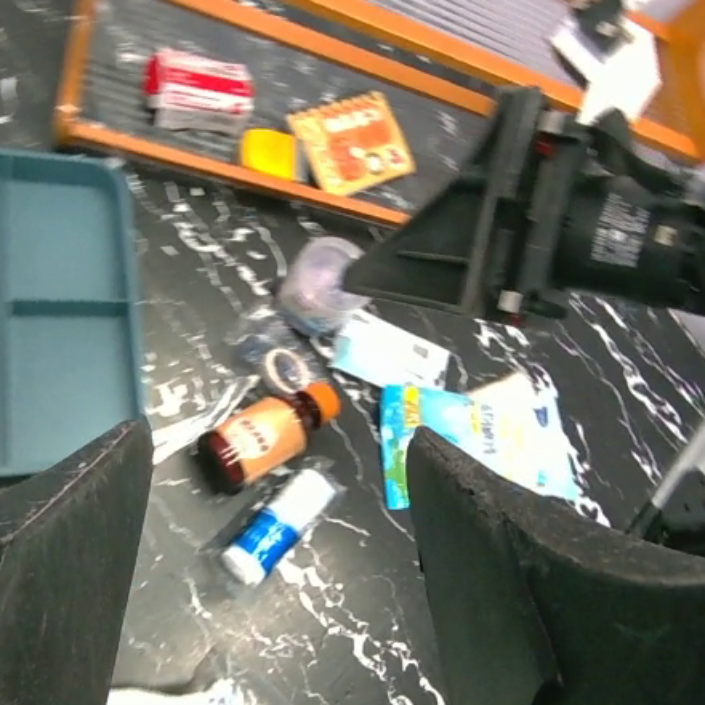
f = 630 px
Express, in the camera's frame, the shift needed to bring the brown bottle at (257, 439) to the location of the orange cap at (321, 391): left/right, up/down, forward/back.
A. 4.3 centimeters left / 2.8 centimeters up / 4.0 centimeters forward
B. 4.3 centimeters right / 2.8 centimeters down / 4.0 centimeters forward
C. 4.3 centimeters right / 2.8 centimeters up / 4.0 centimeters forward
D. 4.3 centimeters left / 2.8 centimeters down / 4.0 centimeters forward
C
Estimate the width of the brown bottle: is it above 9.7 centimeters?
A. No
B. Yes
A
